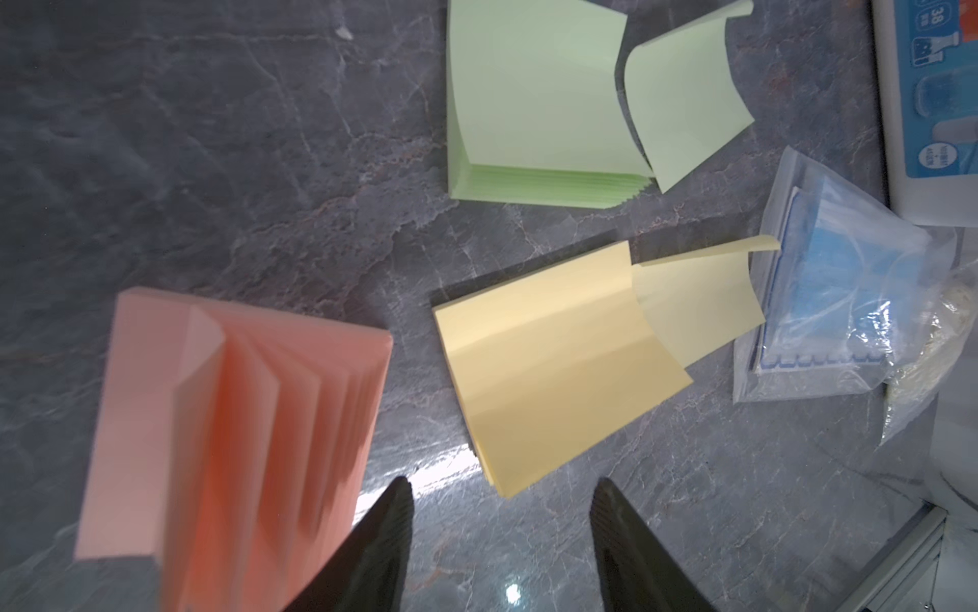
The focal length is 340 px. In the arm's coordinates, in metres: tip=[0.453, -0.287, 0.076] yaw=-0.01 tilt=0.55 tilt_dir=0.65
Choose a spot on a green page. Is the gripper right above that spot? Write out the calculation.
Green page: pixel (687, 122)
Going straight down, the gripper lands at: (437, 408)
Gap right in the picture ≈ 0.135 m
Gap up in the picture ≈ 0.125 m
Picture right, in the arm's axes = (cos(yaw), sin(yaw)) = (cos(-0.01), sin(-0.01)) = (1.000, -0.010)
Picture up, in the arm's axes = (-sin(yaw), cos(yaw)) = (0.010, 1.000)
Move = gap right * picture right + gap up * picture up = 0.135 * (1.000, -0.010) + 0.125 * (0.010, 1.000) = (0.136, 0.124) m
Goal = tip + move = (0.453, -0.287) + (0.136, 0.124) = (0.589, -0.163) m
Distance to move = sqrt(0.136^2 + 0.124^2) = 0.184 m
Lined up (within 0.02 m)? 0.184 >= 0.02, so no
